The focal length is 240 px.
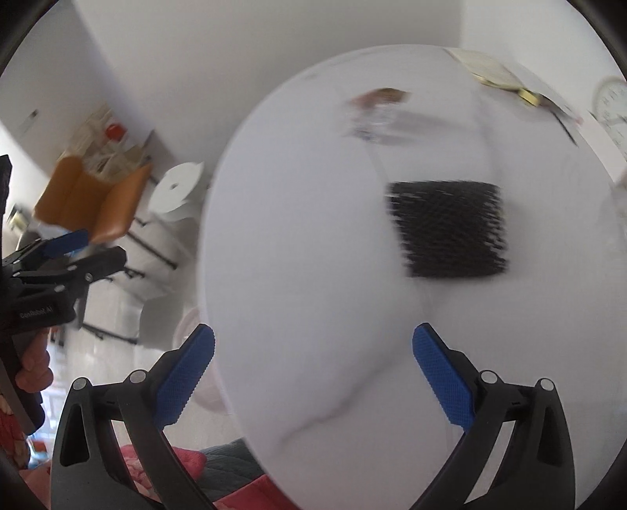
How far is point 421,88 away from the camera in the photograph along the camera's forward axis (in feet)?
1.261

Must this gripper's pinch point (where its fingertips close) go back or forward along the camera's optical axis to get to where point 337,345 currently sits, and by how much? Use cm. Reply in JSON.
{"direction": "forward", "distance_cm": 9.2}

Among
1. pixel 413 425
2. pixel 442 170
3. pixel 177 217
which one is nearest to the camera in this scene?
pixel 413 425

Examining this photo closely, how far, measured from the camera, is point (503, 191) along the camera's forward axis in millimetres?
253

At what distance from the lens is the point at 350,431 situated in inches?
7.20

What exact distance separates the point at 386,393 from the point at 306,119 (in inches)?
16.62

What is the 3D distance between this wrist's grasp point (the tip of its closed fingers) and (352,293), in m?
0.118

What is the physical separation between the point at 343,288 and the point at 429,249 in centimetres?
9.6

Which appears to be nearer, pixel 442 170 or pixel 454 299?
pixel 454 299

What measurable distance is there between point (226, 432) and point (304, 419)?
96.7cm

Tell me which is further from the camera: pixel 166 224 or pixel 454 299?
pixel 166 224

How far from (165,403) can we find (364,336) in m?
0.190

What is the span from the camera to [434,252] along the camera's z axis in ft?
0.720

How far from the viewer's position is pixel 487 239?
0.212 metres

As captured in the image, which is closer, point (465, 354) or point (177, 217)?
point (465, 354)

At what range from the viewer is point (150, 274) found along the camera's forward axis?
49.68 inches

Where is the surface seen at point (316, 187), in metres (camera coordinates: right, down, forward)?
(0.004, -0.091, 0.306)

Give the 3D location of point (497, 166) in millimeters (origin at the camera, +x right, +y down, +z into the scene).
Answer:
(285, -142, 272)

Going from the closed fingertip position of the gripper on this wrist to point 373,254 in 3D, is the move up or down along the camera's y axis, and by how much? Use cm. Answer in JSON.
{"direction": "up", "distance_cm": 4.0}

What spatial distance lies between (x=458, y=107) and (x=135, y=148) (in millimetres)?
2580

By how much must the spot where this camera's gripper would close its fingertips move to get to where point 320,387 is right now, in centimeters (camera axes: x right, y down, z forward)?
(0.6, 8.8, 7.7)

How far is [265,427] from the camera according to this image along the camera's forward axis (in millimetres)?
196

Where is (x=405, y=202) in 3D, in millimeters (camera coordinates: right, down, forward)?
(100, -60, 245)

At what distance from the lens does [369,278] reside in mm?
243

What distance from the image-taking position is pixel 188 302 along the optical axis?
1131mm

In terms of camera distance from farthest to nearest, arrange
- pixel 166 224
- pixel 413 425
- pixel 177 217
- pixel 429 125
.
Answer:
pixel 166 224, pixel 177 217, pixel 429 125, pixel 413 425

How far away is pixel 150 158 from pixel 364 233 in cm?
258.7
